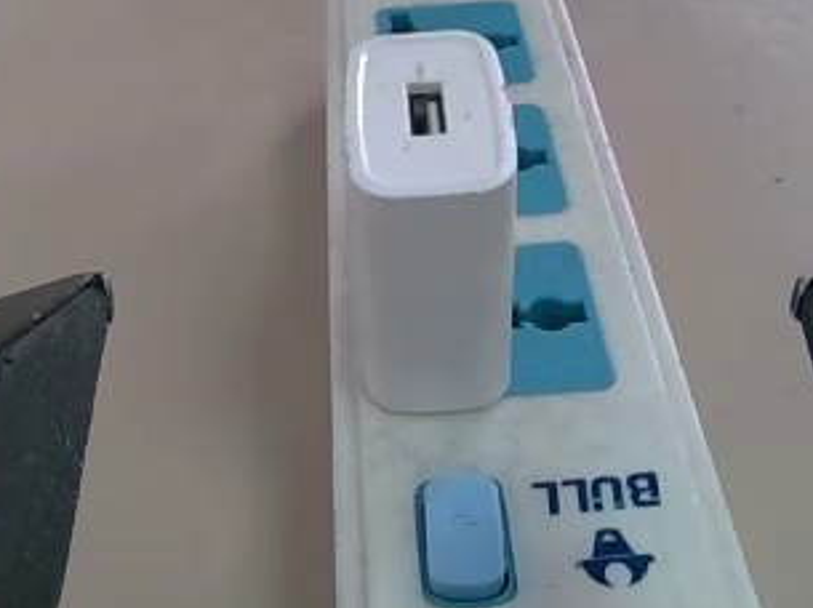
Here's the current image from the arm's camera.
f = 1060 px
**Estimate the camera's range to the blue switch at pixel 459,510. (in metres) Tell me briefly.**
The estimated depth of the blue switch at pixel 459,510 from the camera is 0.150 metres.

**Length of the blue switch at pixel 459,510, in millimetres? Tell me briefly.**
Along its longest axis, the blue switch at pixel 459,510 measures 19 millimetres.

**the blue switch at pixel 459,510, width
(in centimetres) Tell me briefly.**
Edge to edge, the blue switch at pixel 459,510 spans 1.2 centimetres.

